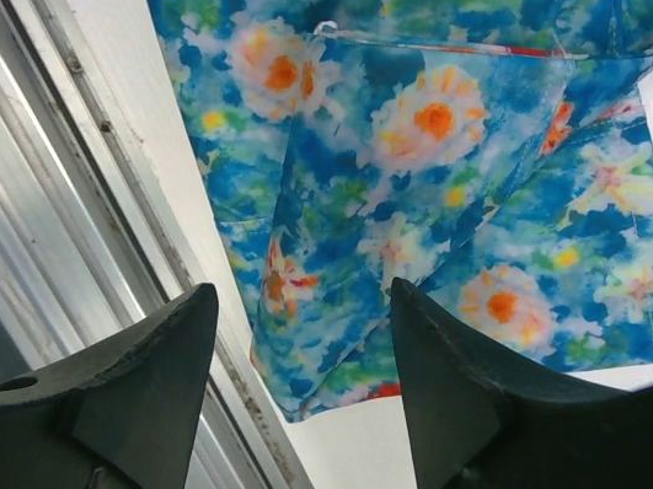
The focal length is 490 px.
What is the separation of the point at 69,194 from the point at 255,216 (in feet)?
0.364

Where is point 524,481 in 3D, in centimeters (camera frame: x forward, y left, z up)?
(6.0, -2.4, -2.9)

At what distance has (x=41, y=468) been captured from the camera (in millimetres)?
58

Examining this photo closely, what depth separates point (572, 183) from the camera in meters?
0.198

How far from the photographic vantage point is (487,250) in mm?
210

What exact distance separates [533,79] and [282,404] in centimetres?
17.2

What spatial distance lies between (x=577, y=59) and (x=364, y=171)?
2.99 inches

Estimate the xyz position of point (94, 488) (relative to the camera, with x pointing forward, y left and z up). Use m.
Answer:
(0.071, 0.034, -0.036)

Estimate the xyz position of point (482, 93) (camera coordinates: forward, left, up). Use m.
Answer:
(0.155, -0.050, 0.049)

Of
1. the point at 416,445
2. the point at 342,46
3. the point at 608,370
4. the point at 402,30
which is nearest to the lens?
the point at 416,445

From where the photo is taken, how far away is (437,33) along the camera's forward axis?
17.8 centimetres

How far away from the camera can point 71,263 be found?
0.262m

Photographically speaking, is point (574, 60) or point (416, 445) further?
point (574, 60)

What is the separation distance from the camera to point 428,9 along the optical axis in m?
0.176

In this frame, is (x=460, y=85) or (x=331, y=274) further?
(x=331, y=274)

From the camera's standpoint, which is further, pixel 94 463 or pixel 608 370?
pixel 608 370

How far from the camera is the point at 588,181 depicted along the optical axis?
19.6cm

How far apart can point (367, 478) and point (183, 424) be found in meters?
0.199

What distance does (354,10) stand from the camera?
0.179 meters

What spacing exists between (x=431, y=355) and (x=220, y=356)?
19.2cm

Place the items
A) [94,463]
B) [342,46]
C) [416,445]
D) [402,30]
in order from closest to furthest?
1. [94,463]
2. [416,445]
3. [342,46]
4. [402,30]

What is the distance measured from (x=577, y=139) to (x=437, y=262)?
74 millimetres

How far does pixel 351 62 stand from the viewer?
0.150 m
